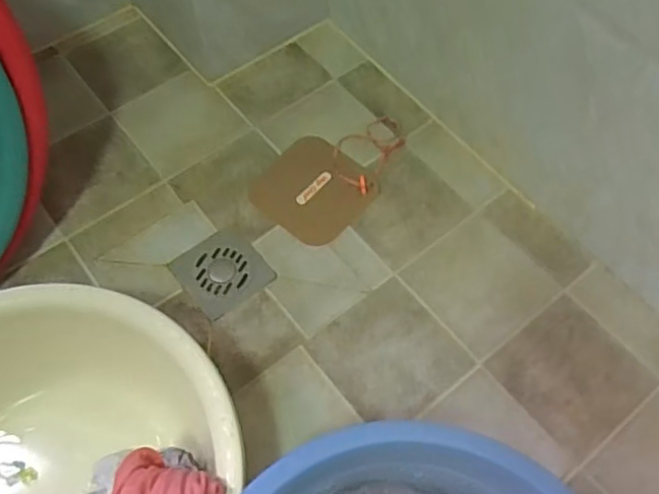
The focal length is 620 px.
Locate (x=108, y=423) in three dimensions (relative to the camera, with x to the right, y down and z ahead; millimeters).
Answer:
(-243, 194, 679)

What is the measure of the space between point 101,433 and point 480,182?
0.576 m

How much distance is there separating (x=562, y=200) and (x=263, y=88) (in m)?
0.451

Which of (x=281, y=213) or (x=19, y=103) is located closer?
(x=19, y=103)

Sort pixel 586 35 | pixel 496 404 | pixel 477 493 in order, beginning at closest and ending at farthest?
pixel 477 493
pixel 586 35
pixel 496 404

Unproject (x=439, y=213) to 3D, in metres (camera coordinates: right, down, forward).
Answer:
(0.147, -0.044, 0.823)

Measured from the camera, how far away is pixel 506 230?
2.670ft

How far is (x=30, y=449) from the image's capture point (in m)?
0.655

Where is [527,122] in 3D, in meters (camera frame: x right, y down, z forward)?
(0.241, -0.152, 0.752)

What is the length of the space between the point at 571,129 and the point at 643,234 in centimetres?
14.5

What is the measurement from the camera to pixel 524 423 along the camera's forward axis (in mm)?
689

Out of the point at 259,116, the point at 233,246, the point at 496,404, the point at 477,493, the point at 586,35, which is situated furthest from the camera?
the point at 259,116

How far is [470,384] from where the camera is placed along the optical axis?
2.334 ft

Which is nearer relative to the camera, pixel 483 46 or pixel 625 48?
pixel 625 48

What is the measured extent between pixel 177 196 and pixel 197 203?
0.100 ft

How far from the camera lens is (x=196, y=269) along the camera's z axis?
78.6cm

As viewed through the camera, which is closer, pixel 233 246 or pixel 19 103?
pixel 19 103

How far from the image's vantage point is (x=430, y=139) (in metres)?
0.893

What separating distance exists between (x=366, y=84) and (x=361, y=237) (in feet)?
0.858

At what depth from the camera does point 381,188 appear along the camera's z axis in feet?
2.759

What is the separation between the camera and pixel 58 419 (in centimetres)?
66.8

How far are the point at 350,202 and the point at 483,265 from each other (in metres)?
0.193

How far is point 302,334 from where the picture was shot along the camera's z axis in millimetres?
740
